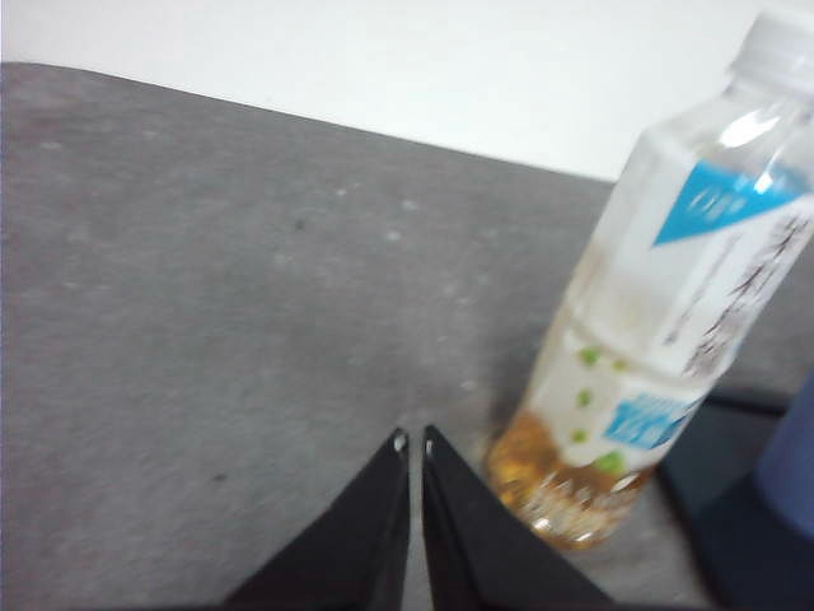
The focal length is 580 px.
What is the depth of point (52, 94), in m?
0.561
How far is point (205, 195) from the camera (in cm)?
45.9
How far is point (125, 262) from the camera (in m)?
0.360
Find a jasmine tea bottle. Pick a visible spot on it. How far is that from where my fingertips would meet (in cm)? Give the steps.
Where the fingertips would meet: pixel (421, 445), depth ≈ 12.3 cm
Jasmine tea bottle: pixel (660, 307), depth ≈ 19.0 cm
Forward = object depth - fingertip depth = 19.0 - 12.3 = 6.7 cm
Right of the fingertips ≈ 7.9 cm
Down from the fingertips ≈ -2.9 cm
Straight-line distance = sqrt(forward^2 + right^2 + down^2) = sqrt(6.7^2 + 7.9^2 + (-2.9)^2) = 10.8 cm
